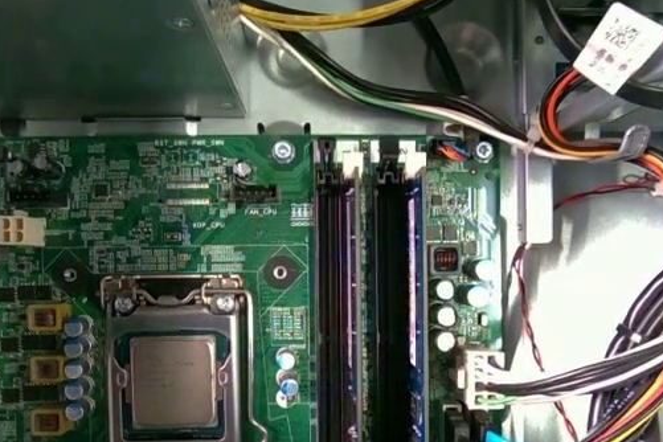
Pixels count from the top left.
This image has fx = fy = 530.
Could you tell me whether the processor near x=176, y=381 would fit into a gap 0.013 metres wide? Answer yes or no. No.
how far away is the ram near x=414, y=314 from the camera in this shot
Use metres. 0.173 metres.
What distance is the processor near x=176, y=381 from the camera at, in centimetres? 18.3 centimetres.
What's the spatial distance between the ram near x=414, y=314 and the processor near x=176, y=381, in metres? 0.085 metres.
